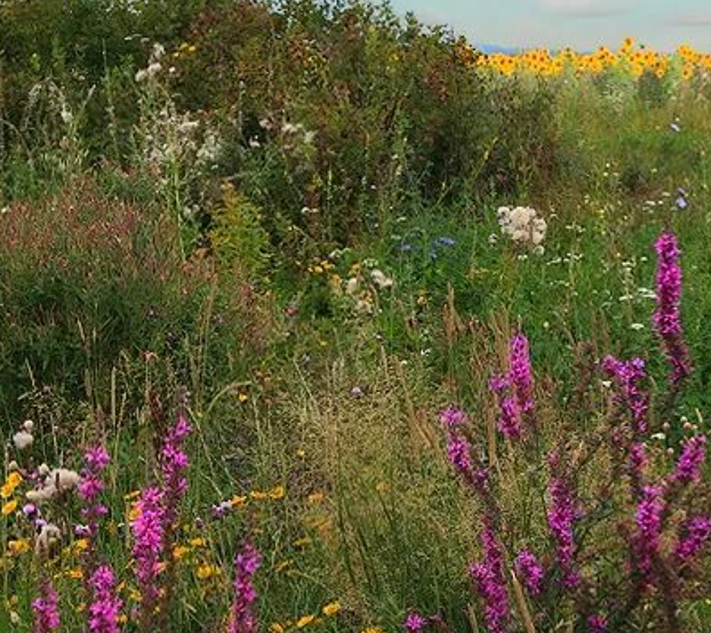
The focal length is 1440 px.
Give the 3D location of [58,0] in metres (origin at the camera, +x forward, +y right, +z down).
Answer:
(10.59, -2.21, -2.35)

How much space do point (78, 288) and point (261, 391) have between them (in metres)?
0.76

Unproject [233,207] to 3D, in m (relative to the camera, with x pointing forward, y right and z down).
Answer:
(6.55, -0.56, -0.50)

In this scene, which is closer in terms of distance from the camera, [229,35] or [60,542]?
[60,542]

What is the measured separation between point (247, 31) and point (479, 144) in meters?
1.94

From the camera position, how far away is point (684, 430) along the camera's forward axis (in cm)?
482

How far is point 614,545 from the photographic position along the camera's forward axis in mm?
2644

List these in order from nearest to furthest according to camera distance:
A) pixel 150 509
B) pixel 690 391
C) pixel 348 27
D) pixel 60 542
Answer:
1. pixel 150 509
2. pixel 60 542
3. pixel 690 391
4. pixel 348 27

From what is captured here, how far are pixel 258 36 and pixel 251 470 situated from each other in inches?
215

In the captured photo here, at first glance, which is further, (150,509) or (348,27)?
(348,27)

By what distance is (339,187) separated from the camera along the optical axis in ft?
25.5

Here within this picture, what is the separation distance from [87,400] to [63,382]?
10cm

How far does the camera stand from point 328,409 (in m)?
4.12

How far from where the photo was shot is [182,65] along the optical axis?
30.4 feet

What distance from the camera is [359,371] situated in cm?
462

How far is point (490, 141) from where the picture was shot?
334 inches

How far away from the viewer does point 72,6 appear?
10.6m

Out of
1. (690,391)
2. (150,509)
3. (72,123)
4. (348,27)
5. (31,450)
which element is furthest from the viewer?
(348,27)

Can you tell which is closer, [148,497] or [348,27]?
[148,497]

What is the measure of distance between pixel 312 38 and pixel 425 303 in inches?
153

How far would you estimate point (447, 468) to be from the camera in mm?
3365

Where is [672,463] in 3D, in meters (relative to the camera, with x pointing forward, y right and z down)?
(4.05, 0.87, 0.40)

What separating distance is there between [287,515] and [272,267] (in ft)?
10.8
